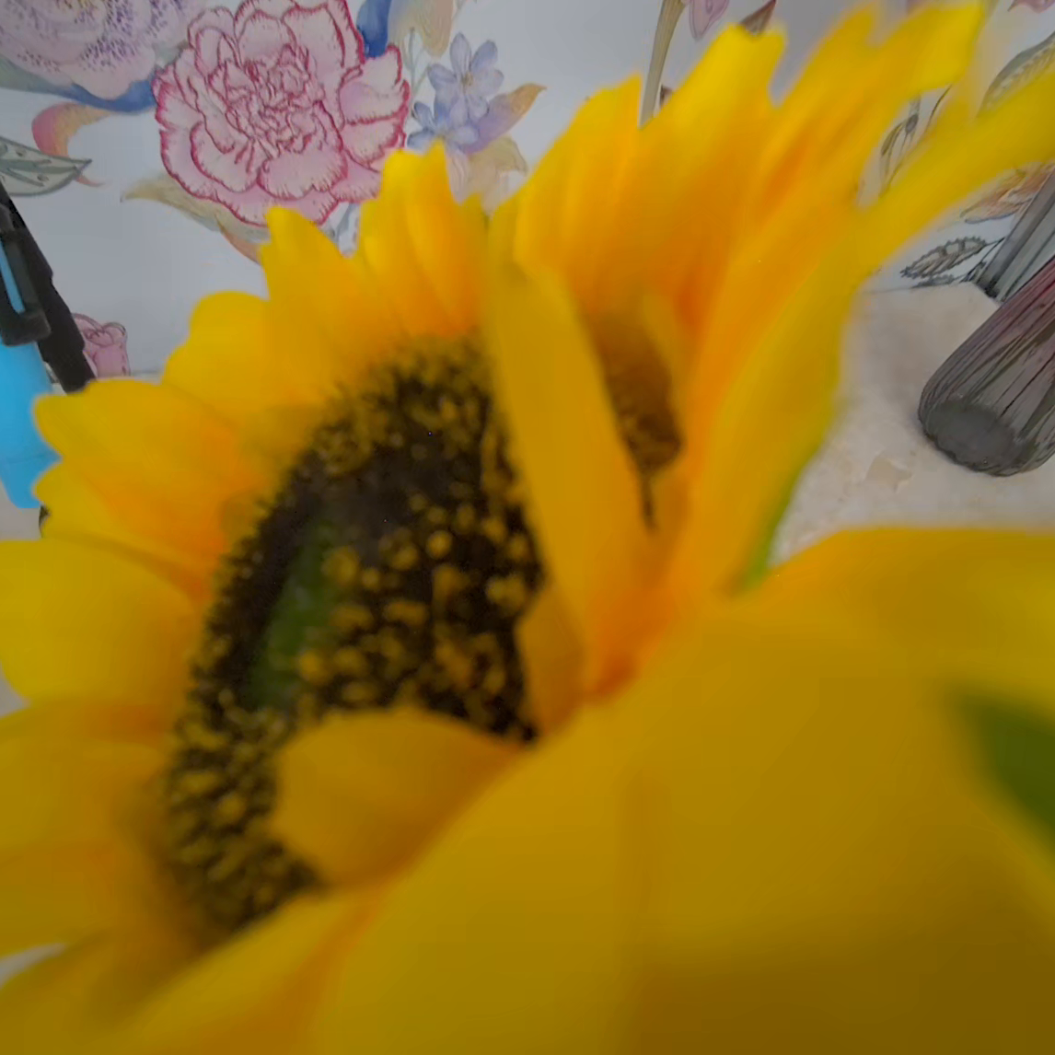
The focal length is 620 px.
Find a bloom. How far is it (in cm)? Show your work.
Position in the image: (282, 112)
Edges: (156, 115), (405, 107)
Span in the image = √((405 − 156)² + (115 − 107)²) = 249 px
Actual span ≈ 15.2 cm
Distance from the camera = focal length × actual span / span in the image = 620 × 15.2 / 249 = 37.8 cm
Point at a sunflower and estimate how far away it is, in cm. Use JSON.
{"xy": [509, 903], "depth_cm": 6.0}
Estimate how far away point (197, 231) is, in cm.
42.8
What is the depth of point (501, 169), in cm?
46.2
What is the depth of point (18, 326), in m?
0.237
